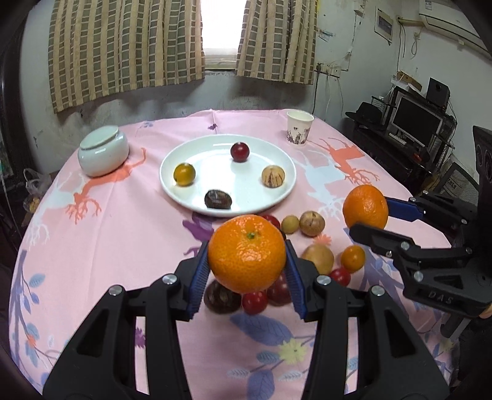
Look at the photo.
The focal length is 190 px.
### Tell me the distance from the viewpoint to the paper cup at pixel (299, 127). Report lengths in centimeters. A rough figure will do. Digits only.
44

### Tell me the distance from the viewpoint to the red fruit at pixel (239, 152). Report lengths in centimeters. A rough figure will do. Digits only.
38

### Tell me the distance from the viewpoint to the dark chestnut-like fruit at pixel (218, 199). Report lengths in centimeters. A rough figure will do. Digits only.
27

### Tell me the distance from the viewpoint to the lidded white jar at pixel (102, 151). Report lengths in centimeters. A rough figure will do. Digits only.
31

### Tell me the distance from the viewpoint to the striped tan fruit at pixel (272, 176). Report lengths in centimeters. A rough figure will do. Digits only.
32

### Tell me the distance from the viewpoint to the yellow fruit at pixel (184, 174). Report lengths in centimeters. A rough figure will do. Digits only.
31

